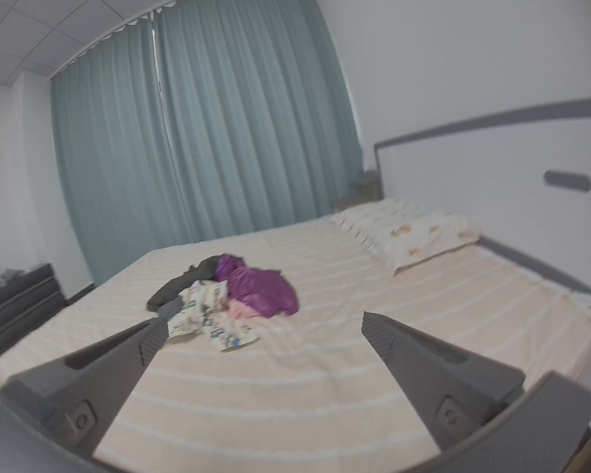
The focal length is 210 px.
Query: Quick one: depth of the spot at pixel (371, 115)? Report lengths in inches. Leave out the unit.
Result: 52.5
Query: Which is further into the scene, the spot at pixel (428, 260) or the spot at pixel (245, 146)?
Result: spot at pixel (245, 146)
Query: How far are the spot at pixel (428, 260) and the spot at pixel (115, 219) from each other? Report lengths in inches. Leave out the unit.
Result: 101.9
Query: Along the viewing direction, how far away is the spot at pixel (115, 219)? Report lengths in inches. Leave out the unit.
Result: 66.4
Query: Is the spot at pixel (215, 385) nearer to the point the photo was taken from than the spot at pixel (418, 59)?
Result: Yep
Query: Distance of the spot at pixel (356, 343) from the lens? Report lengths in inches. Leave out the unit.
Result: 17.0
